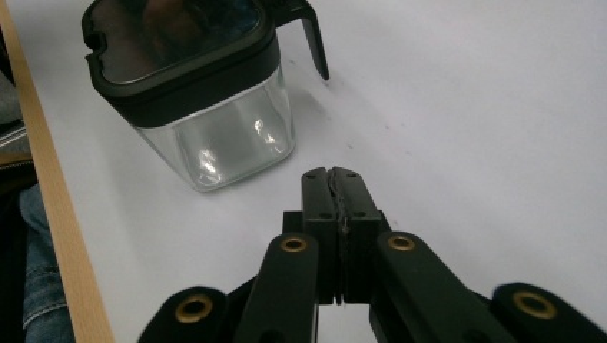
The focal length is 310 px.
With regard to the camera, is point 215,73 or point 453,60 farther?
point 453,60

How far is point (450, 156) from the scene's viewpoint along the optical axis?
0.18 metres

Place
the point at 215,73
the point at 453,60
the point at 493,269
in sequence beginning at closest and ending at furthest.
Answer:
1. the point at 215,73
2. the point at 493,269
3. the point at 453,60

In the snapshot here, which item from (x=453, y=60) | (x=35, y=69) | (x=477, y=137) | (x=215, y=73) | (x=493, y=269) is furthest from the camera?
(x=35, y=69)

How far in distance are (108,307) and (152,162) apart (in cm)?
8.7

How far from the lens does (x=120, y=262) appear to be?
16.9cm

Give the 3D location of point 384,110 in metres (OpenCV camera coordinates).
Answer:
(0.053, -0.039, 0.201)

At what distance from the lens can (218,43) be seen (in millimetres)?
116

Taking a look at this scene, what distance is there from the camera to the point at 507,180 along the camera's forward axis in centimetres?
16.9

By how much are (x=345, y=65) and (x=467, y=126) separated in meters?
0.09

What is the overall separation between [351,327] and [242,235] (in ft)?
0.24

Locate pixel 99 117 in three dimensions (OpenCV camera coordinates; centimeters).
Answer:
(-14.7, -3.9, 22.3)

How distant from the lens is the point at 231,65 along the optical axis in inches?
4.57

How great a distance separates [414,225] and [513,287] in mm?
107

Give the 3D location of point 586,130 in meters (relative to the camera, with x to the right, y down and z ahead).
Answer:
(0.164, -0.023, 0.179)

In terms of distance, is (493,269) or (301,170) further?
(301,170)

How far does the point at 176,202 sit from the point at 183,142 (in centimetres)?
6.0

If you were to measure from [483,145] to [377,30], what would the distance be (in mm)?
120

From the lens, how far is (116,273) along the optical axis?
0.543 feet

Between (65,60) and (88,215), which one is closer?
(88,215)

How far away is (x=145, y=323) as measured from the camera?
0.15m

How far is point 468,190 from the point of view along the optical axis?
16.9 centimetres

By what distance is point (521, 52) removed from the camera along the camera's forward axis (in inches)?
8.41
